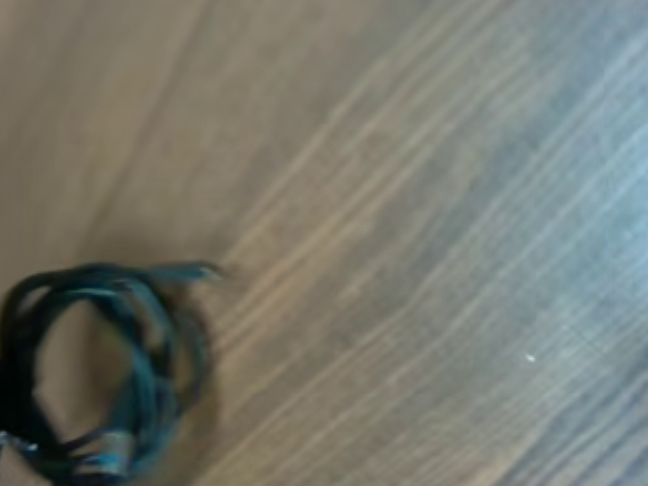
<question>Distance of pixel (533,409) from the lens? A rough figure will do. Tell me briefly.</question>
<answer>About 26 cm from the camera.</answer>
<question>Pixel (238,123) is how far from the camera? A rough figure will do. Tell me briefly.</question>
<answer>About 36 cm.</answer>
<question>For this image, determine the depth of pixel (436,352). A rough figure will do. Answer in a sentence.</question>
<answer>I'd say 28 cm.</answer>
<question>Which is nearer in depth, pixel (550,308) or pixel (236,299)? Tell me briefly.</question>
<answer>Pixel (550,308), by the look of it.</answer>
<question>I want the one farther from the camera, pixel (13,28) or pixel (175,438). Tell me briefly.</question>
<answer>Looks like pixel (13,28).</answer>
